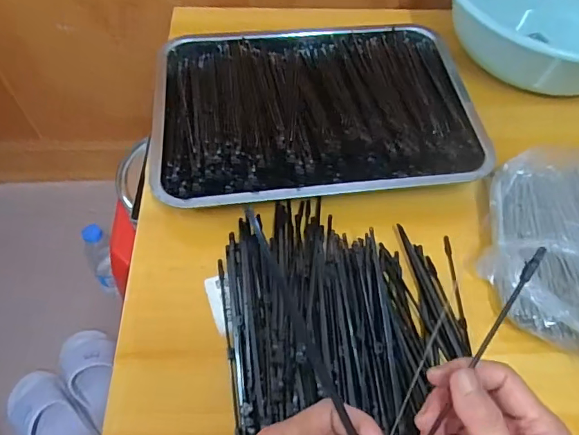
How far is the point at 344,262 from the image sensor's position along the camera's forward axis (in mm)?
433

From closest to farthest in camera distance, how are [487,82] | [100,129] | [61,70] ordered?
[487,82], [61,70], [100,129]

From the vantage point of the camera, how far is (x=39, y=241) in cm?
117.8

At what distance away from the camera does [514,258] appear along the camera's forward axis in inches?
16.42

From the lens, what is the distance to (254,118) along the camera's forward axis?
1.614ft

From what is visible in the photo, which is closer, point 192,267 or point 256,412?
point 256,412

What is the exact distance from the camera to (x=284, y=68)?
543mm

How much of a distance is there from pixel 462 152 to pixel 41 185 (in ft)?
3.673

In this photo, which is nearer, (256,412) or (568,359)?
(256,412)

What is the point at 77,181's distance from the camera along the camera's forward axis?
129.0 centimetres

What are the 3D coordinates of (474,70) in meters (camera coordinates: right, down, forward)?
(0.264, -0.208, 0.663)

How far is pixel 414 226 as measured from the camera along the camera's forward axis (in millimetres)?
481

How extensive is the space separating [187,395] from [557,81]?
0.584 meters

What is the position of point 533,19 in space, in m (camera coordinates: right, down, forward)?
(0.341, -0.275, 0.647)

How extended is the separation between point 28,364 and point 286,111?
0.918 meters

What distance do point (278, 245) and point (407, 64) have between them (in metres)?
0.268

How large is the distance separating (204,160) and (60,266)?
89.1 cm

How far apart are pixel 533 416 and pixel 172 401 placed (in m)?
0.273

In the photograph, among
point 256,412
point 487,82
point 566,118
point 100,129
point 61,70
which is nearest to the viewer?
point 256,412

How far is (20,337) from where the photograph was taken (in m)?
1.088

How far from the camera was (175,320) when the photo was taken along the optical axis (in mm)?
439

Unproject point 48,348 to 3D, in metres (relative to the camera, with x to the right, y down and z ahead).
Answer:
(-0.556, 0.301, 1.118)
